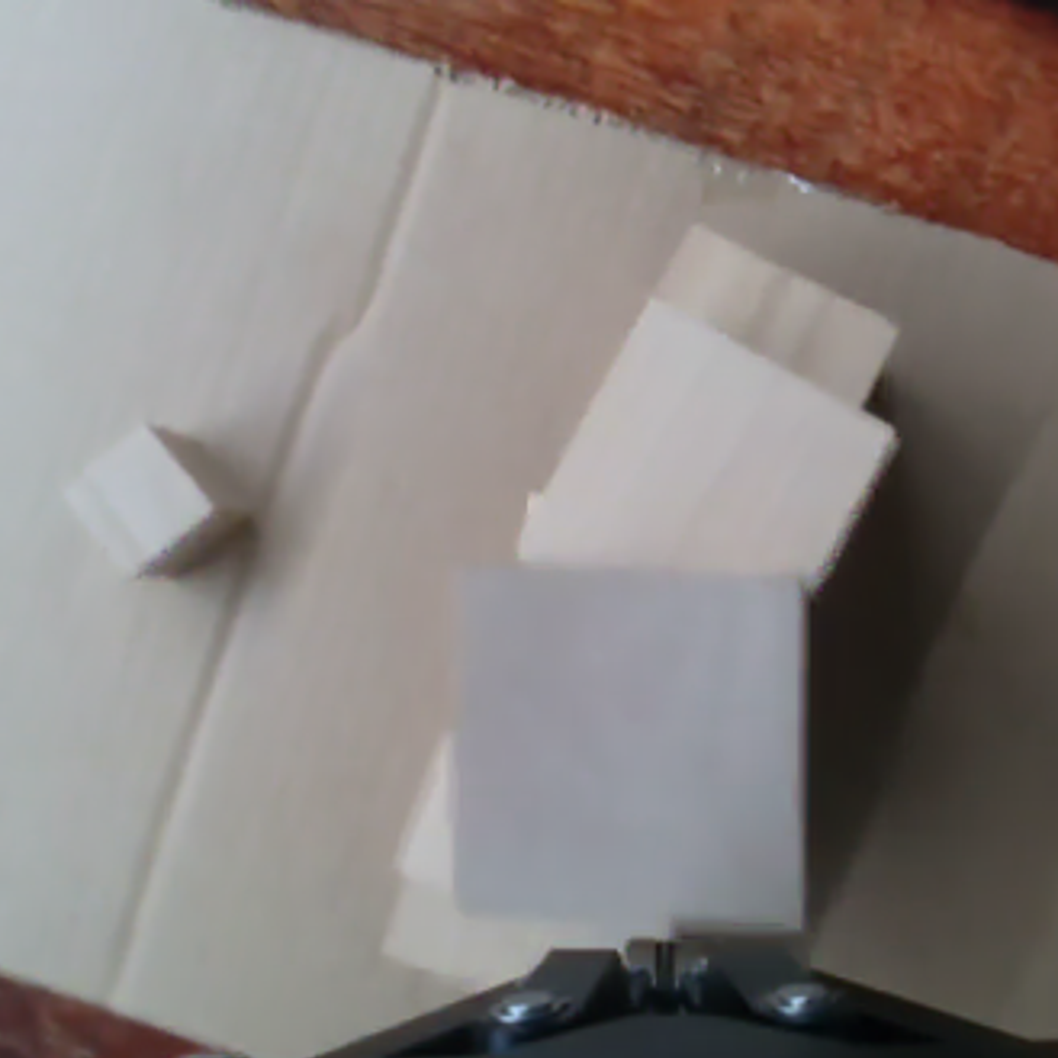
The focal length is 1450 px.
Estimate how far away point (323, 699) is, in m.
0.42
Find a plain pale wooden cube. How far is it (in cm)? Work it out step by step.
Pixel: (155, 503)
Edge pixels: (115, 449), (200, 562)
Size in pixels = sqrt((200 - 115)^2 + (562 - 449)^2) = 141 px
Actual size: about 4.0 cm
Depth = focal length * actual size / size in pixels = 1450 * 4.0 / 141 = 41.1 cm
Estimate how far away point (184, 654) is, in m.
0.43
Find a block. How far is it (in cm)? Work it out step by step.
Pixel: (628, 721)
Edge pixels: (458, 752), (802, 752)
Size in pixels = 802 - 458 = 344 px
Actual size: about 5.9 cm
Depth = focal length * actual size / size in pixels = 1450 * 5.9 / 344 = 24.9 cm
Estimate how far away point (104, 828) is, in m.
0.43
